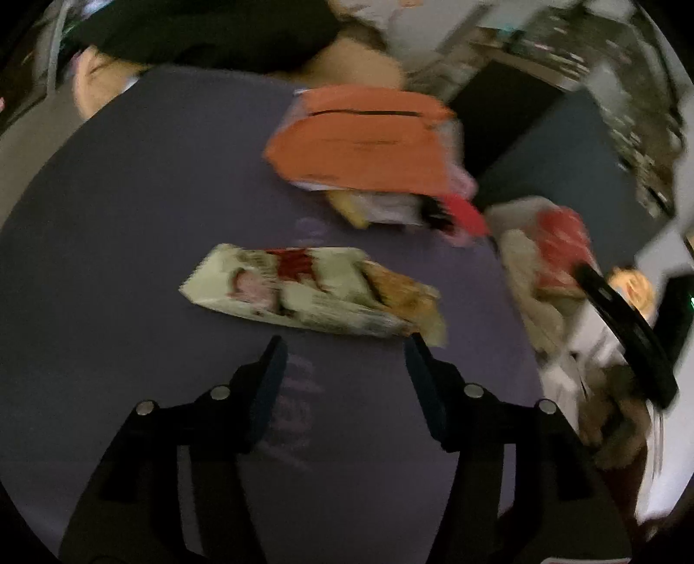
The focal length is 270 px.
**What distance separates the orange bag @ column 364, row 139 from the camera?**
approximately 16.9 centimetres

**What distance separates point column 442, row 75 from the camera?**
approximately 199.1 centimetres

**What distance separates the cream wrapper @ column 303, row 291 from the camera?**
approximately 13.4 centimetres

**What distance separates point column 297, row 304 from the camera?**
approximately 13.1 centimetres

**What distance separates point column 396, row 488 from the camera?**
approximately 10.7 centimetres

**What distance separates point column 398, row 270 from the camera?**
approximately 20.0 centimetres

